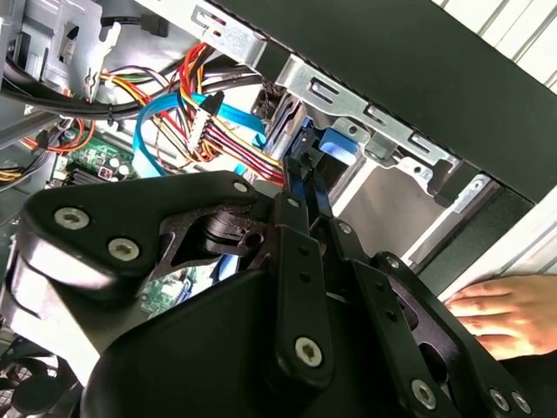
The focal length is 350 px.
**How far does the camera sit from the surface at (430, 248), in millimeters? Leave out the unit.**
164

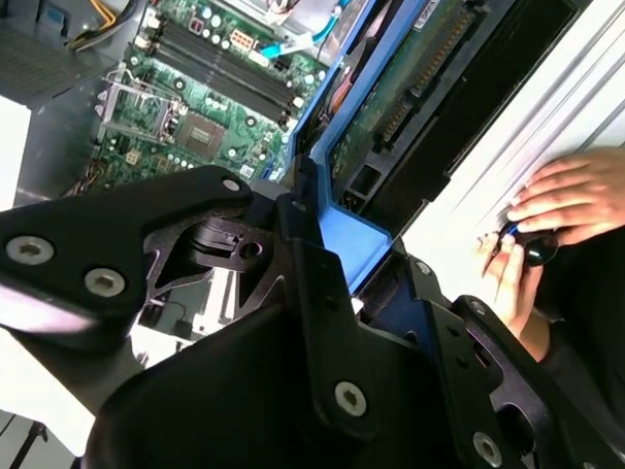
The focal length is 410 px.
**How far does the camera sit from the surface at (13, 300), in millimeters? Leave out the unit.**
60

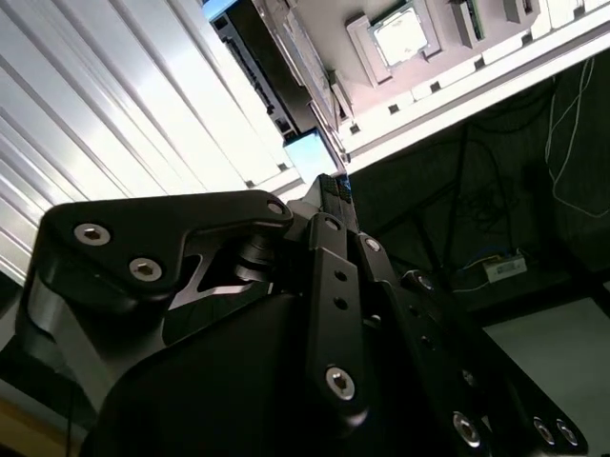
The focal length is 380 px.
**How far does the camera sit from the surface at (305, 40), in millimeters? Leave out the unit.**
268

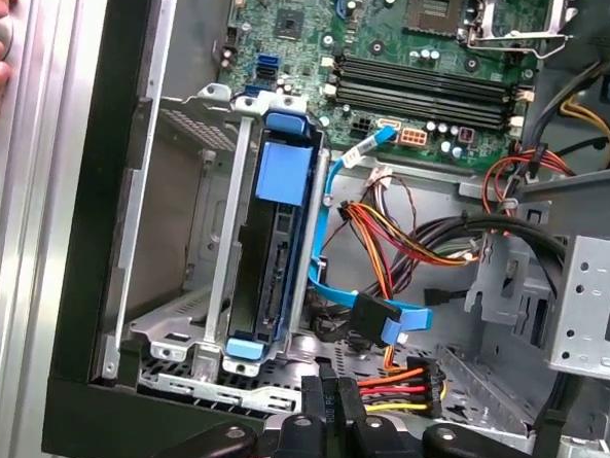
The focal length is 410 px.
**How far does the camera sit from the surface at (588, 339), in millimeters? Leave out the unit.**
179

